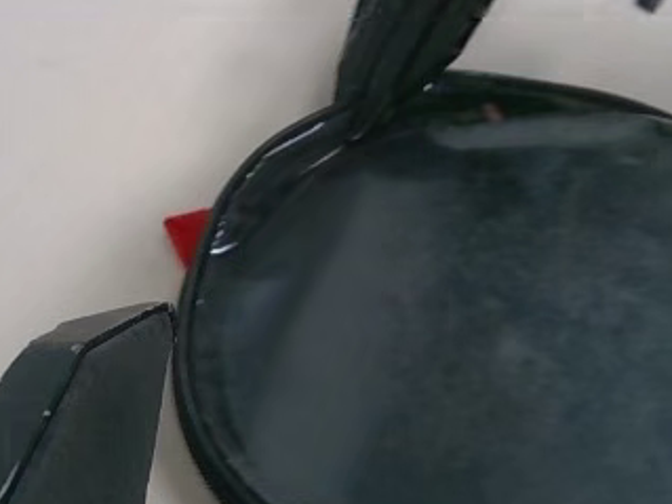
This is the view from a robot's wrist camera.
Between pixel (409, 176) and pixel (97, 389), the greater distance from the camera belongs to pixel (409, 176).
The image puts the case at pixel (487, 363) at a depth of 22.6 cm.
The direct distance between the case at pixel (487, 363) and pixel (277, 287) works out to 6.5 cm.
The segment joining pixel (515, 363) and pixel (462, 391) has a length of 1.6 cm.
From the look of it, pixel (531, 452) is 20.9 cm from the camera.
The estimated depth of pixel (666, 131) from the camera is 25.2 cm.
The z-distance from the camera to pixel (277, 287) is 24.6 cm.
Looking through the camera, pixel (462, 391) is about 22.3 cm away.
